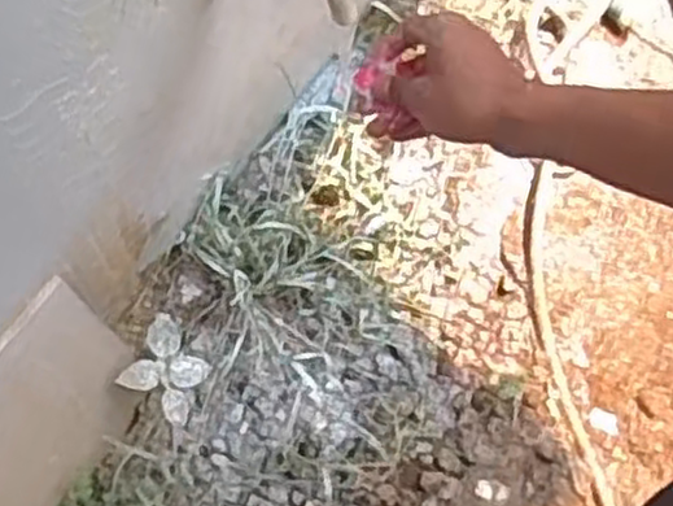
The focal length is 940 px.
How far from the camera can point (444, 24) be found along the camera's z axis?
1.973 feet

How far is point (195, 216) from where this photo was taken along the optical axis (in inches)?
45.36

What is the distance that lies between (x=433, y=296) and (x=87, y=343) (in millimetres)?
525

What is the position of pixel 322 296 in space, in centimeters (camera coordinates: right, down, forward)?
(-1.9, 5.6, 121.0)

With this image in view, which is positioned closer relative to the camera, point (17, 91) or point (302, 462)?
point (17, 91)

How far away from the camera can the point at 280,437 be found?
1191 millimetres

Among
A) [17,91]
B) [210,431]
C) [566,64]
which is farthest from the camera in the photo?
[566,64]

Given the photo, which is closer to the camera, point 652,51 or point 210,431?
point 210,431

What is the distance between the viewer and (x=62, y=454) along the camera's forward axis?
41.17 inches

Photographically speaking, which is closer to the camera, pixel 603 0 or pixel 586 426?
pixel 586 426

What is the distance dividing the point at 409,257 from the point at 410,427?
8.81 inches

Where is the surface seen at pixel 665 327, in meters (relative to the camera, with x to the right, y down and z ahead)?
(0.454, 0.102, 1.327)

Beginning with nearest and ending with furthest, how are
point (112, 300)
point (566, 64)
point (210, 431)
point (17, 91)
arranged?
point (17, 91) < point (112, 300) < point (210, 431) < point (566, 64)

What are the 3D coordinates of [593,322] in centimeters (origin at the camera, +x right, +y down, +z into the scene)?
(35.3, 9.5, 131.7)

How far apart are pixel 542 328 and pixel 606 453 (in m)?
0.181

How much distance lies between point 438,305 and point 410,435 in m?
0.178

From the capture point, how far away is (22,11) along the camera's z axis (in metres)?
0.461

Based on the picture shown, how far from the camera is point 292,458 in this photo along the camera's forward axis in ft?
3.893

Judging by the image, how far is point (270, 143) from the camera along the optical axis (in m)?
1.275

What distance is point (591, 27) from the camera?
1.431m

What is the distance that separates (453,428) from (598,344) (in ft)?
0.792

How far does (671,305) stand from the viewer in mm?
1336

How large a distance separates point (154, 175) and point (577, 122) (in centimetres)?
48.0
